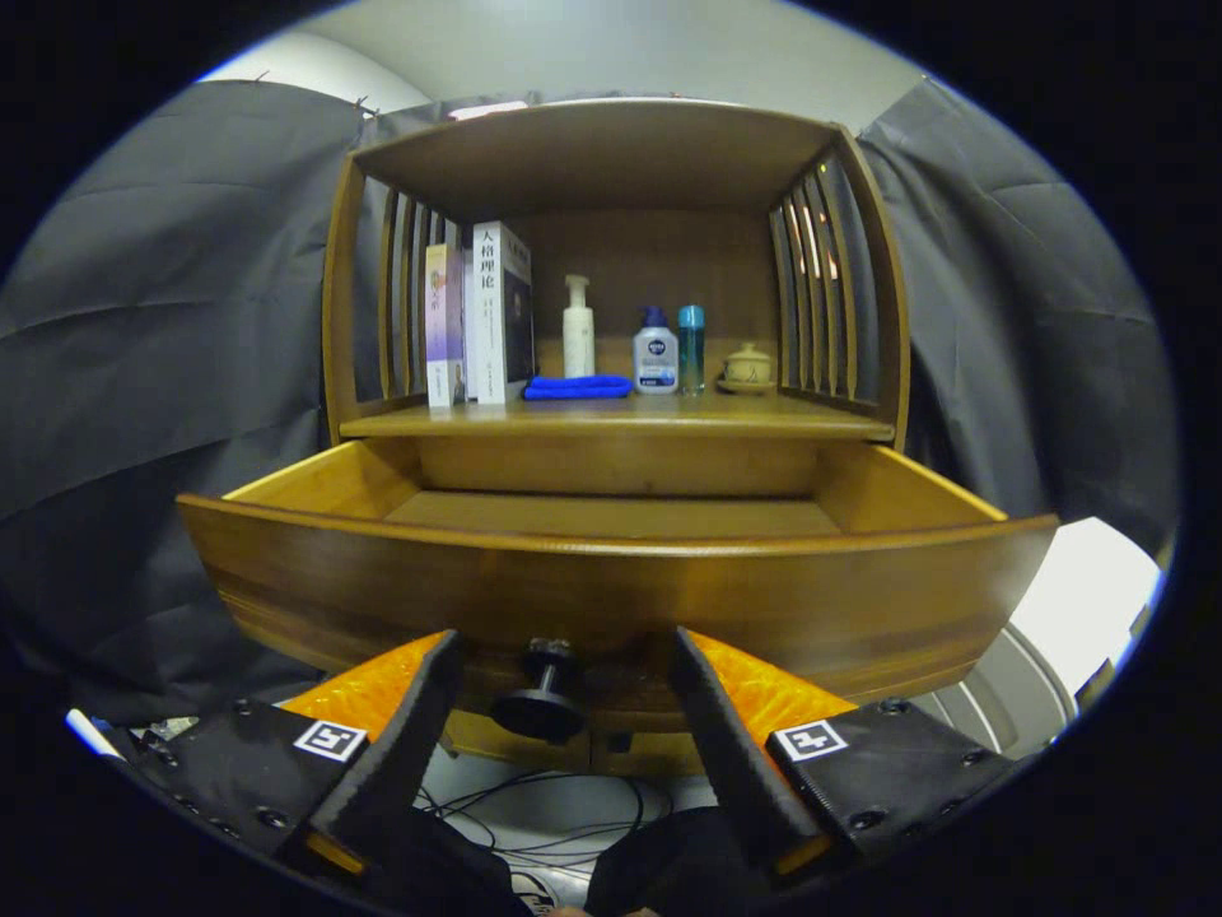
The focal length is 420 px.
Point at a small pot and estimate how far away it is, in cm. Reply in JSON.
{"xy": [747, 369], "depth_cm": 52.1}
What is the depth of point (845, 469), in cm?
34.1
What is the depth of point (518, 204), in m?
0.522
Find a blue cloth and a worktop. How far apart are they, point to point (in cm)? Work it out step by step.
Blue cloth: pixel (578, 387), depth: about 50.2 cm
Worktop: pixel (629, 415), depth: about 35.2 cm
Difference in the image plane: about 7.7 cm
Depth difference = 50.2 - 35.2 = 15.0 cm
Total distance = sqrt(difference in the image plane^2 + depth difference^2) = sqrt(7.7^2 + 15.0^2) = 16.9 cm
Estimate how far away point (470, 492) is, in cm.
48.9
